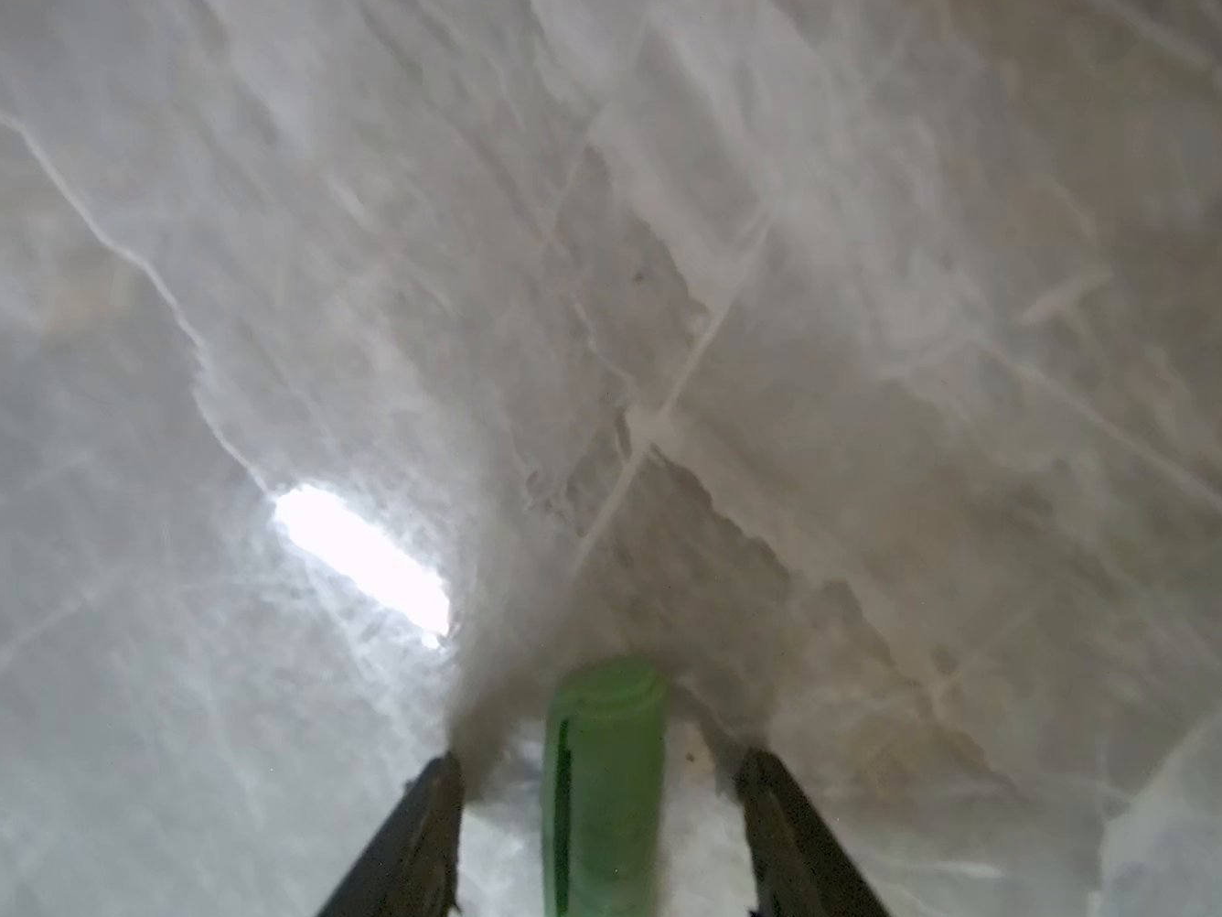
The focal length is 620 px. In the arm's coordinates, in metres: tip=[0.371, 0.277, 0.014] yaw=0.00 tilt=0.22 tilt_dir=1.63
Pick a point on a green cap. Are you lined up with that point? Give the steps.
Green cap: at (608, 847)
Going straight down, the gripper lands at: (597, 793)
Gap right in the image ≈ 0.002 m
Gap up in the image ≈ -0.003 m
Image right, in the arm's axes = (cos(yaw), sin(yaw)) = (cos(0.00), sin(0.00)) = (1.000, 0.000)
Image up, in the arm's axes = (-sin(yaw), cos(yaw)) = (0.000, 1.000)
Move = gap right * image right + gap up * image up = 0.002 * (1.000, 0.000) + (-0.003) * (0.000, 1.000) = (0.002, -0.003) m
Target = tip + move = (0.371, 0.277) + (0.002, -0.003) = (0.373, 0.274) m
Length of the move = sqrt(0.002^2 + (-0.003)^2) = 0.004 m
Lined up (within 0.02 m)? 0.004 < 0.02, so yes
